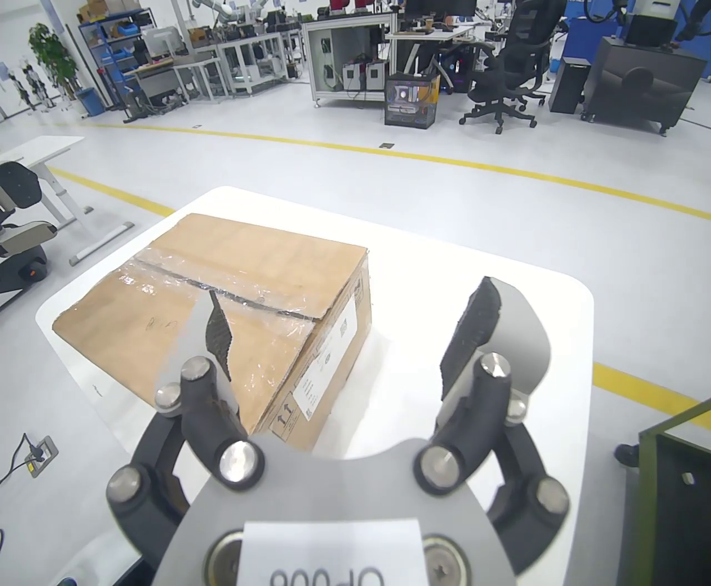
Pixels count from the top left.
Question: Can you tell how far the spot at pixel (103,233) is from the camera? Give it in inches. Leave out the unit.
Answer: 74.0

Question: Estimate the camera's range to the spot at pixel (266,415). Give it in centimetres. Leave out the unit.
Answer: 21.1

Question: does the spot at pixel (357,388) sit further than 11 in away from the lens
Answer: Yep

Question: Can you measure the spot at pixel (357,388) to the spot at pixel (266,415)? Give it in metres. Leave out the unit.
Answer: 0.185

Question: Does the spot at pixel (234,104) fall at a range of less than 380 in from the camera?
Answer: Yep

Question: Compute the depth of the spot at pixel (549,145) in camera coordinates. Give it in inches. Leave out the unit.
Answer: 83.4

